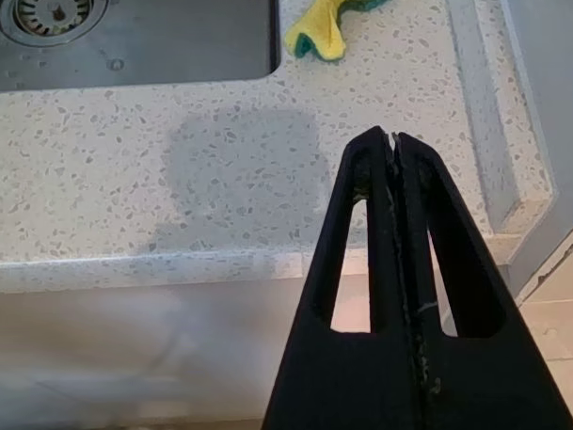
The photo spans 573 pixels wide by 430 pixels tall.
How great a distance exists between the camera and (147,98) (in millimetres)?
336

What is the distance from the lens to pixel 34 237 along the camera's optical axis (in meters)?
0.31

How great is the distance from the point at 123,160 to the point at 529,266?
0.21m

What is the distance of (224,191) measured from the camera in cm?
31.1

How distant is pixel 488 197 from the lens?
297 millimetres

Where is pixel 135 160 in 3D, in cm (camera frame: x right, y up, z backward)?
(-7.8, 2.9, -32.2)

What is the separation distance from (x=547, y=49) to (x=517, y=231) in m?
0.09

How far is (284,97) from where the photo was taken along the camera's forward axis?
1.090ft

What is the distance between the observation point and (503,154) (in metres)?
0.28

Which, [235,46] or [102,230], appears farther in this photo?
[235,46]

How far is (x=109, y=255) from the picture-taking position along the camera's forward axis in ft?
1.00

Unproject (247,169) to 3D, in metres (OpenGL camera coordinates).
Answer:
(-0.019, 0.024, -0.315)

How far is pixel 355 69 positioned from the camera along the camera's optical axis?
0.34 meters

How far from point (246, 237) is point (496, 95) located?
14.0cm

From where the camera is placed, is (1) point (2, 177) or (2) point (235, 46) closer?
(1) point (2, 177)

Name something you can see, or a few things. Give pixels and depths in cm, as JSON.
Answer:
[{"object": "counter", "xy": [12, 166], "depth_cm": 32.6}]

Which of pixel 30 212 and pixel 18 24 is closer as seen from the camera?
pixel 30 212
